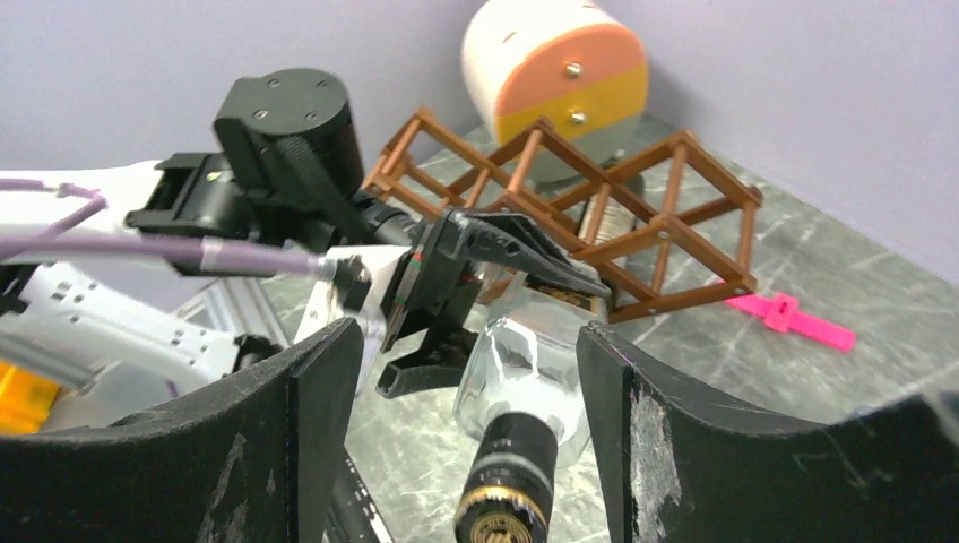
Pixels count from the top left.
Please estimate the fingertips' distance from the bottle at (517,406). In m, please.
Roughly 0.063 metres.

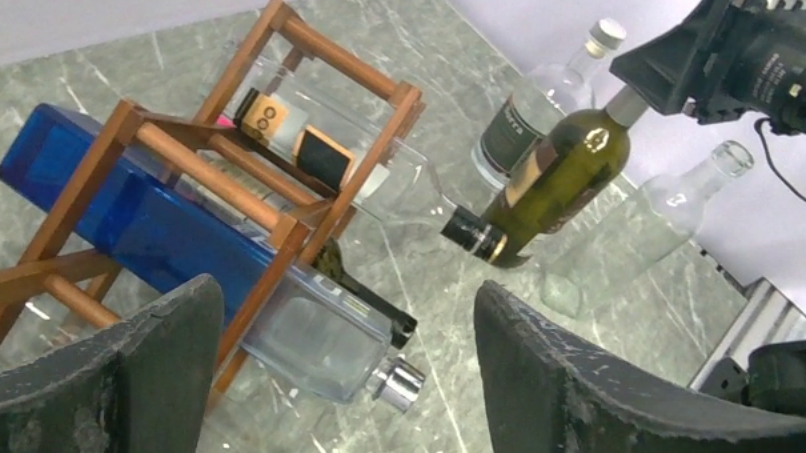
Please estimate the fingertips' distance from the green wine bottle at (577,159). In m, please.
Roughly 0.430 metres.

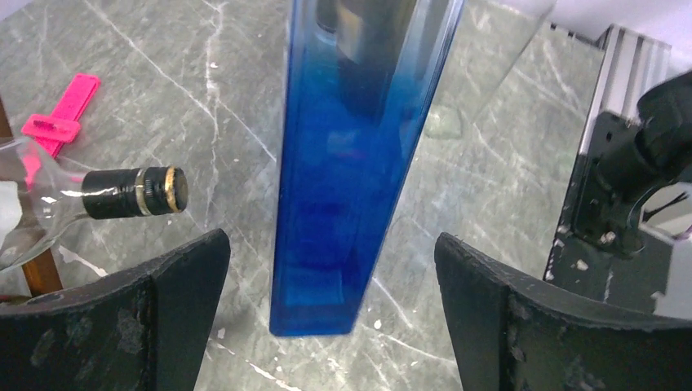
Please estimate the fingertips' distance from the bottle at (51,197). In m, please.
Roughly 0.164 metres.

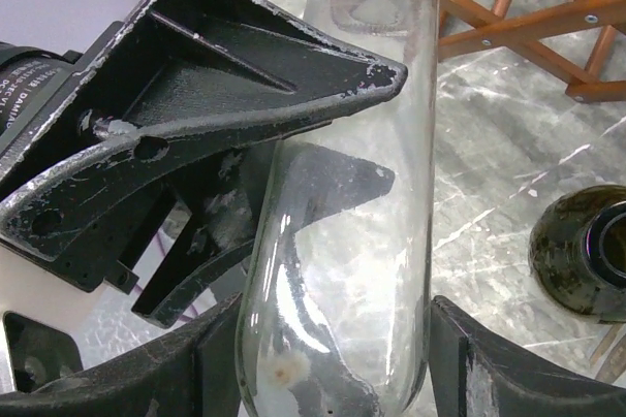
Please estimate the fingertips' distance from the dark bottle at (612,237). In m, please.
Roughly 0.090 metres.

